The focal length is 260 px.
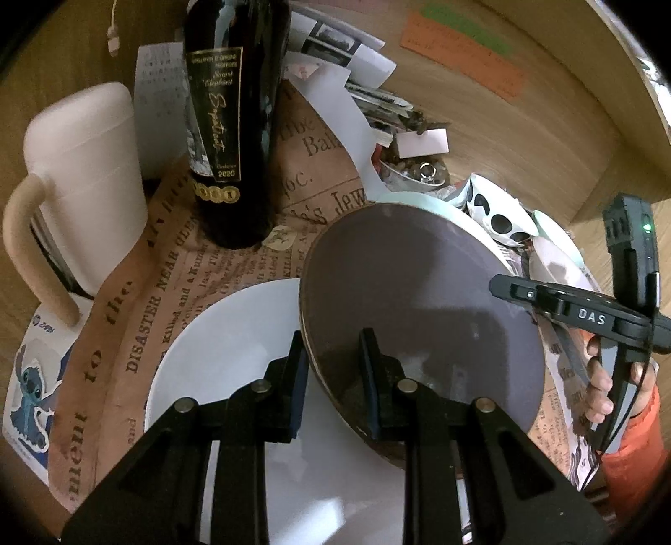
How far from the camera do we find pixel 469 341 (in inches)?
6.72

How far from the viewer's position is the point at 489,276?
20.1 cm

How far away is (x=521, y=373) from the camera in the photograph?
0.143 metres

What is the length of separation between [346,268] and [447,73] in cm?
33.5

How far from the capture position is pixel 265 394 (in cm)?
7.6

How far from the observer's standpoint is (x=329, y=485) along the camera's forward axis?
4.03 inches

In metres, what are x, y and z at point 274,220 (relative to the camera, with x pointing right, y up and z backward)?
(-0.056, 0.047, -0.234)

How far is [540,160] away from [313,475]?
0.558m

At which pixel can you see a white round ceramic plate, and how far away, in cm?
(227, 336), 13.4 cm

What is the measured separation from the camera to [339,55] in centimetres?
17.5

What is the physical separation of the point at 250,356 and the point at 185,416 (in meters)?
0.075

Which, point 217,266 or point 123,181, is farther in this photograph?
point 217,266

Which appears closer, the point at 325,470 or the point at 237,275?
the point at 325,470

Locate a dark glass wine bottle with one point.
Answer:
(233, 126)

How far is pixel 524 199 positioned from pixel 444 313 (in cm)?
41.1

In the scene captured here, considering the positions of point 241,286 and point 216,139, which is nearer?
point 216,139

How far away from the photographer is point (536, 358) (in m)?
0.146

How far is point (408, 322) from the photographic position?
0.562ft

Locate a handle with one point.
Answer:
(22, 227)

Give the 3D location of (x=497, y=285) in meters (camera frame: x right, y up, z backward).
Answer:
(0.138, -0.012, -0.186)
